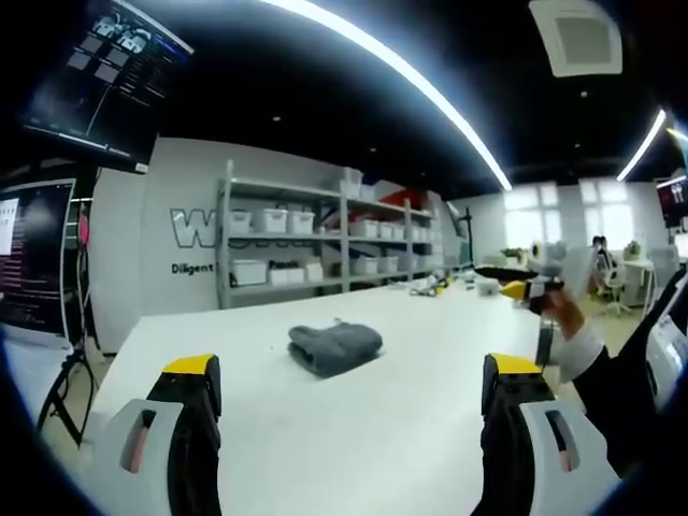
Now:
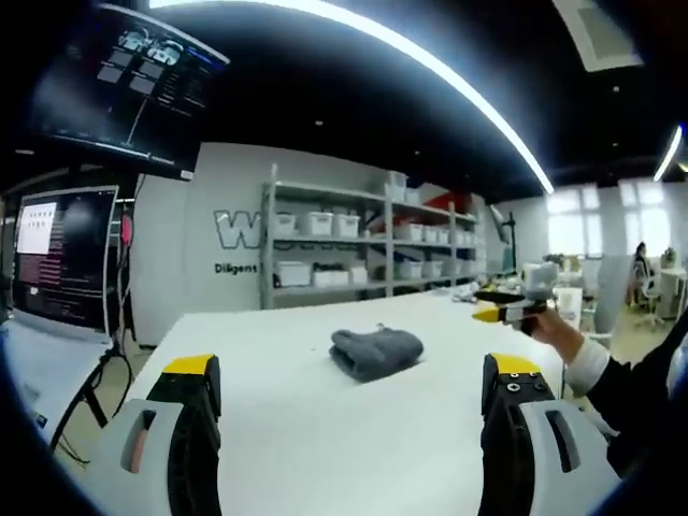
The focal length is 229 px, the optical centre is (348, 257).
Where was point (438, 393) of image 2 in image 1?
[401, 385]
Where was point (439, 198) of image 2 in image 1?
[394, 195]
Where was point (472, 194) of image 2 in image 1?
[428, 191]
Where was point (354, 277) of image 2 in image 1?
[309, 274]
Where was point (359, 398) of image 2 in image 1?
[323, 393]
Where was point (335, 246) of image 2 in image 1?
[290, 243]
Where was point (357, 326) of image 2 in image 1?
[314, 321]
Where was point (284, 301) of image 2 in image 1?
[241, 300]
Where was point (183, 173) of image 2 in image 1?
[138, 166]
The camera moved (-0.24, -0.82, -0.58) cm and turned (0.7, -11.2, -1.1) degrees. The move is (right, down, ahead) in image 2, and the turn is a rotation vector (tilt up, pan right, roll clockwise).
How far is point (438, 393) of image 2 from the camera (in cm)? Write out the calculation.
Match in image 1: (401, 385)
Lens distortion: too large to triangulate
Depth by eye ≈ 36.6 cm
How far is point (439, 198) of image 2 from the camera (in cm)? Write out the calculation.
Match in image 1: (394, 195)
Lens distortion: too large to triangulate
Depth by eye ≈ 443.8 cm
